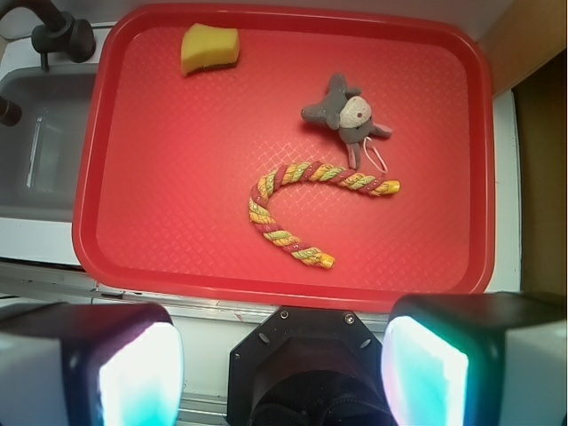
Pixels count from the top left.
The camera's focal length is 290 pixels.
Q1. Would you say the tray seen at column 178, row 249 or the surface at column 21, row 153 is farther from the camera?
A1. the surface at column 21, row 153

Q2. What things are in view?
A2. There is a tray, a sponge, a plush toy, a piece of rope, a sink with a faucet, and parts of a gripper.

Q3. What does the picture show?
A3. A gripper's view of a red tray holding a yellow sponge, a grey plush toy and a twisted rope, with a sink beside it.

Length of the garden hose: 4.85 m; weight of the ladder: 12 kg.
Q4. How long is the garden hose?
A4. 4.85 m

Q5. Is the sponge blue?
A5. No, the sponge is yellow.

